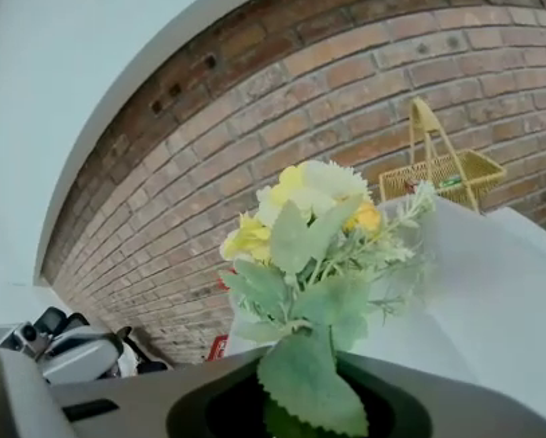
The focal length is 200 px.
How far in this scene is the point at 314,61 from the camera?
0.364 meters

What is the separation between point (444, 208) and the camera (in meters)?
0.170

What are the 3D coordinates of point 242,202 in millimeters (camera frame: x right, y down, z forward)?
(-81, -44, 538)

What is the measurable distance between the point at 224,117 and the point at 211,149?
86mm

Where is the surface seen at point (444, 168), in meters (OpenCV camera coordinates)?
(0.311, -0.103, 0.291)

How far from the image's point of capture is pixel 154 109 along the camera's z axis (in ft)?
1.610

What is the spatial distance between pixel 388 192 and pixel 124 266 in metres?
1.028

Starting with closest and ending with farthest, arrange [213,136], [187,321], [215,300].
[213,136] < [215,300] < [187,321]

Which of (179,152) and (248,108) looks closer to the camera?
(248,108)

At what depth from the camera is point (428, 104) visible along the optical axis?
12.93 inches

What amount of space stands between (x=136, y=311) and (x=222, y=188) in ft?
3.074

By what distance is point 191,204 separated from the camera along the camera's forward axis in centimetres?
58.3

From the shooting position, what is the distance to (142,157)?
0.560 m

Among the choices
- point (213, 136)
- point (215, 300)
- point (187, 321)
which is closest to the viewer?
point (213, 136)

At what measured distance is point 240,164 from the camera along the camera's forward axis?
498 mm

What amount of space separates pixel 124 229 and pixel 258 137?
623 mm

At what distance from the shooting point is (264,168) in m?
0.487

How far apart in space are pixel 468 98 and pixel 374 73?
8.79 inches

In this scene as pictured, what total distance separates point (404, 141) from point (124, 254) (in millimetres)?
1040

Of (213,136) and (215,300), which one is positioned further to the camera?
(215,300)

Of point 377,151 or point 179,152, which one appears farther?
point 179,152

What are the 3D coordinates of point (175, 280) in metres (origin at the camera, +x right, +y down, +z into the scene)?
(-0.386, 0.227, 0.746)

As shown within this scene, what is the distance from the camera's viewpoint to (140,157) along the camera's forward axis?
1.846ft
